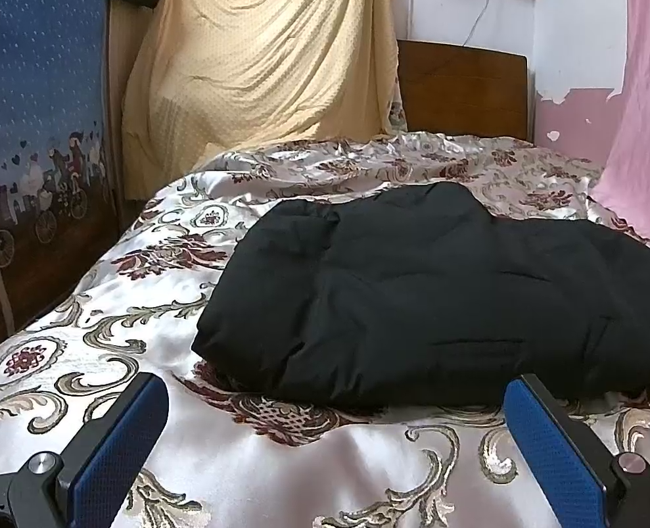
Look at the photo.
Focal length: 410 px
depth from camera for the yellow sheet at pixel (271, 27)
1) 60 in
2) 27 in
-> 1) 60 in
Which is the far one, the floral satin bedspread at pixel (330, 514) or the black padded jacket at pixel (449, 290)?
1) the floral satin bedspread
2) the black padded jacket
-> 2) the black padded jacket
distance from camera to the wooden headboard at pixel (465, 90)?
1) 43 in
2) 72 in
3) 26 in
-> 2) 72 in
